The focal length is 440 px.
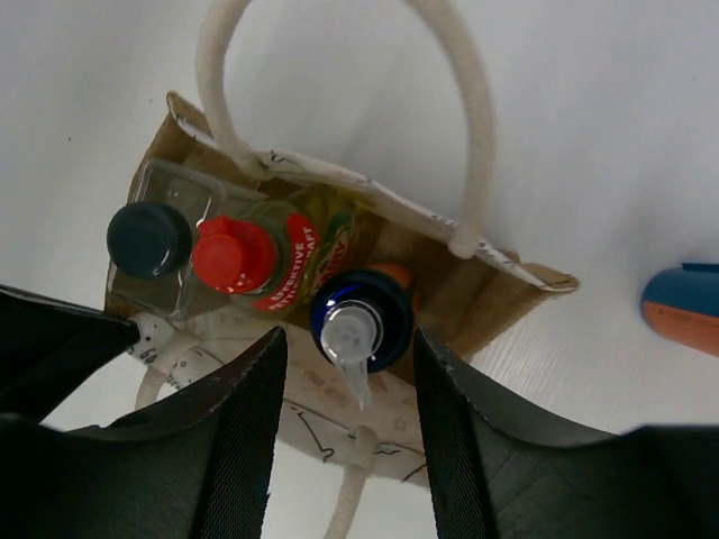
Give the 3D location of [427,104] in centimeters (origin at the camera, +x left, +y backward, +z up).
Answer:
(-5.3, -34.4, 13.2)

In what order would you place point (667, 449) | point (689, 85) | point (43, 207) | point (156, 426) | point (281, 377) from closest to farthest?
point (667, 449) < point (156, 426) < point (281, 377) < point (689, 85) < point (43, 207)

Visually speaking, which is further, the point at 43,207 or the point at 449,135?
the point at 43,207

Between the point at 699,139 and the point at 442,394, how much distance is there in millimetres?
341

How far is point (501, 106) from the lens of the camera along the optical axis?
1.103 feet

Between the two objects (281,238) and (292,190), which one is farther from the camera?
(292,190)

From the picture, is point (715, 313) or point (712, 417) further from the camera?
point (712, 417)

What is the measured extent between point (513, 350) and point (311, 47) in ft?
0.96

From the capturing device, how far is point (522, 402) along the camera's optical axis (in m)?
0.09

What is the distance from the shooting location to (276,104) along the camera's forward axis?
1.188ft

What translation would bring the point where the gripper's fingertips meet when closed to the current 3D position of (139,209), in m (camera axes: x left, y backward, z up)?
(0.093, -0.043, 0.048)

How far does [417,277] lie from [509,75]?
170 millimetres

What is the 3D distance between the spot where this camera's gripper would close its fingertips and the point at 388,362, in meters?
0.08

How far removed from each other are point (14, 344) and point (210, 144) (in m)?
0.12

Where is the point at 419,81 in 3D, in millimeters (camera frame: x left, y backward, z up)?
(-47, -344, 151)

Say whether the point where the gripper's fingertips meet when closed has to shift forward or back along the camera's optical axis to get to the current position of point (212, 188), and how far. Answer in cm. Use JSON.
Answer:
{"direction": "forward", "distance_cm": 5.8}

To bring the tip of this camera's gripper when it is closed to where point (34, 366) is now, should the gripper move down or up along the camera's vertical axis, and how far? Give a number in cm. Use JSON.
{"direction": "down", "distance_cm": 2.1}

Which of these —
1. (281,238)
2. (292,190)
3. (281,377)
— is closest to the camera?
(281,377)

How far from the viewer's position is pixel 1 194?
0.40 metres

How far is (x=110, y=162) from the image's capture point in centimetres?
38.5

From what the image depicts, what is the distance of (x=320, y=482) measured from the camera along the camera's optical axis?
375 mm

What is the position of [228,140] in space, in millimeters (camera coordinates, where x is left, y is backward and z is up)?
(58, -195, 59)

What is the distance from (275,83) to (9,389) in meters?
0.28

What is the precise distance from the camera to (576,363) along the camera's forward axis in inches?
13.37

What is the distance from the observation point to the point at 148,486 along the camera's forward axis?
53 millimetres

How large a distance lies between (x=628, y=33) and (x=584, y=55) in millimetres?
33

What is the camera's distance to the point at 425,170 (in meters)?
0.35
